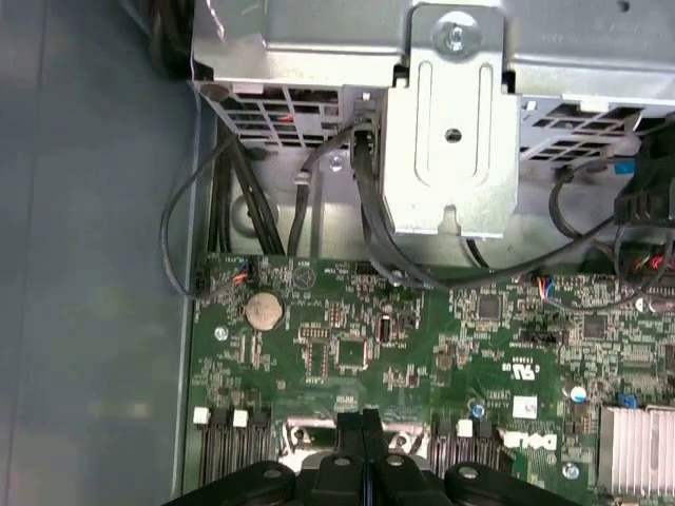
Nearer to camera: the spot at x=463, y=485, or the spot at x=659, y=239?
Answer: spot at x=463, y=485
Estimate depth: the spot at x=537, y=209. In inches, please. No need to be exact.
Answer: 10
Does the spot at x=447, y=480 appear deeper in the image than the spot at x=597, y=287? (Y/N)
Answer: N.
